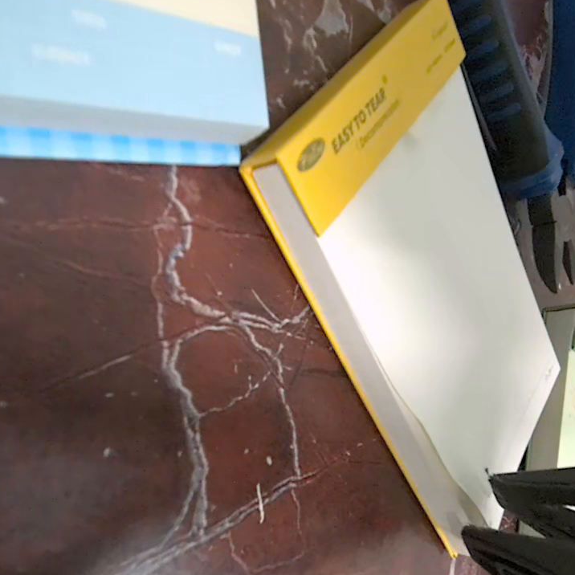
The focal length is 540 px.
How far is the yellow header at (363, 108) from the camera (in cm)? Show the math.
Actual size ≈ 2.3 cm
Edge pixels: (334, 77), (395, 142)
Apparent size = √((395 − 334)² + (142 − 77)²) = 89 px
Distance from the camera = focal length × actual size / apparent size = 540 × 2.3 / 89 = 14.0 cm
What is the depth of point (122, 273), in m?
0.110
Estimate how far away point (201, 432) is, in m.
0.124
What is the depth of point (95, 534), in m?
0.107
